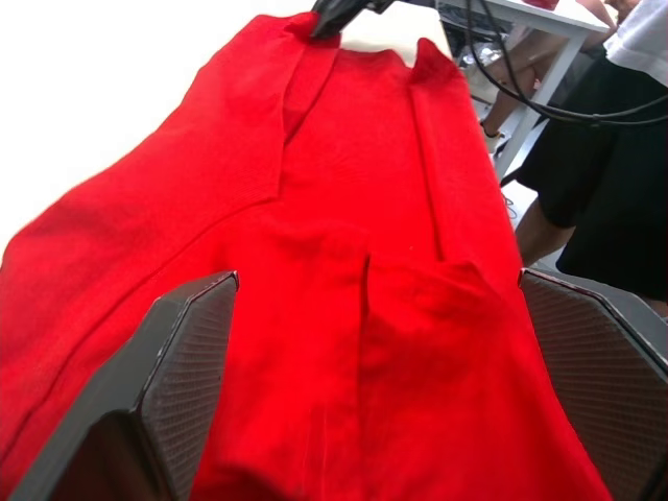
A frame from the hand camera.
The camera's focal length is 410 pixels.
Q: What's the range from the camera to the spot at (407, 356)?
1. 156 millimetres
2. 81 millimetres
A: 1
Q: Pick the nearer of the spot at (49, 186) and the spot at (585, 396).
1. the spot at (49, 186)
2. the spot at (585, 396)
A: 2
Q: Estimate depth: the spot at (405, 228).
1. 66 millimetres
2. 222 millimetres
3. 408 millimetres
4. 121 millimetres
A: 2
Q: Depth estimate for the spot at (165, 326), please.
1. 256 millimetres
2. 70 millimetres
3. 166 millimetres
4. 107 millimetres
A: 2
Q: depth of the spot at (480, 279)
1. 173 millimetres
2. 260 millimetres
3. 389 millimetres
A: 1
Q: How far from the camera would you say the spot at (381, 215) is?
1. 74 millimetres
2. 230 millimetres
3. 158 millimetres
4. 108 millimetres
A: 2
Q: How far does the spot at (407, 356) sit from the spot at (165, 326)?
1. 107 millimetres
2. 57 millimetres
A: 1
